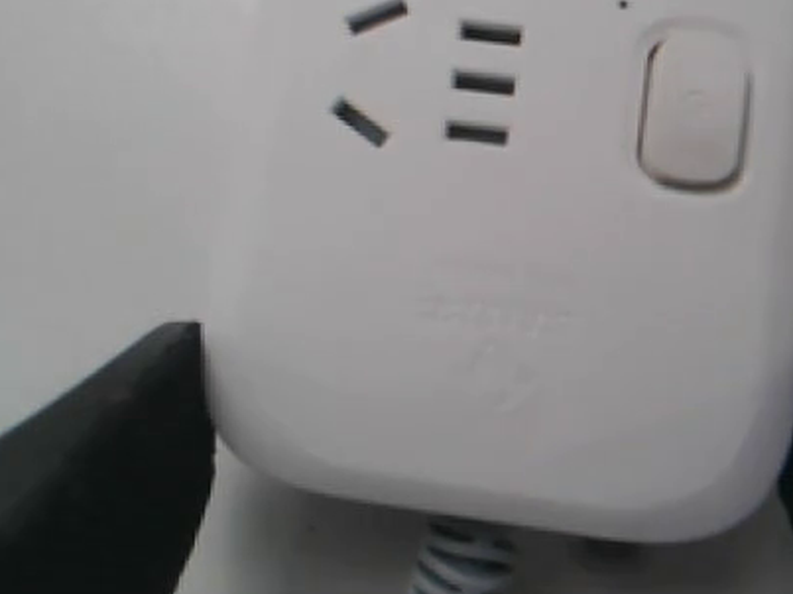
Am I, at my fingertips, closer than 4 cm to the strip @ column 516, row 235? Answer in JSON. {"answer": true}
